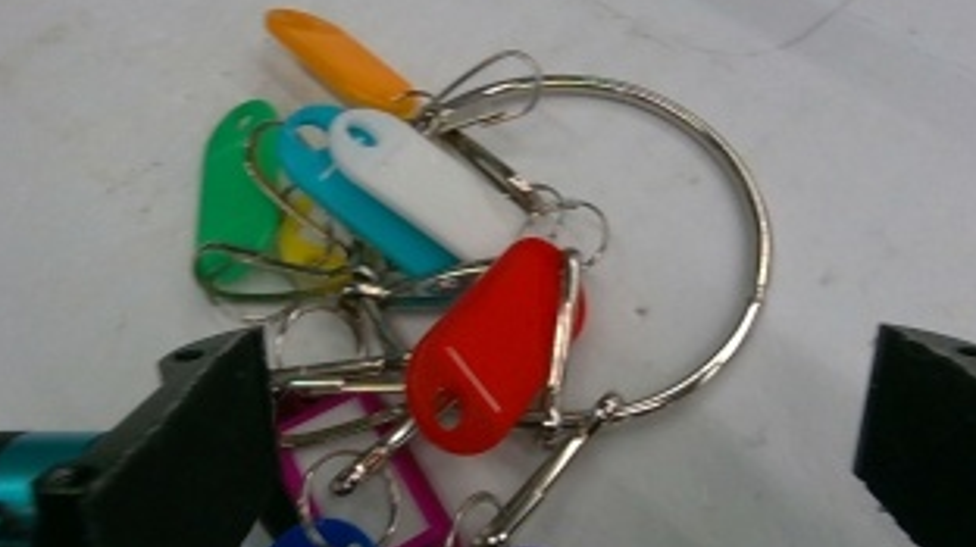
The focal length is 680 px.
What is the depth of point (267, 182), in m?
0.14
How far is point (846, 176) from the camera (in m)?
0.15
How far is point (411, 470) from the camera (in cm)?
11.8
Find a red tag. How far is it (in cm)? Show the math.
Pixel: (477, 370)
Edge pixels: (450, 307), (542, 387)
Apparent size = √((542 − 450)² + (387 − 307)²) = 122 px
Real size ≈ 2.1 cm
Depth = focal length × real size / apparent size = 680 × 2.1 / 122 = 11.7 cm
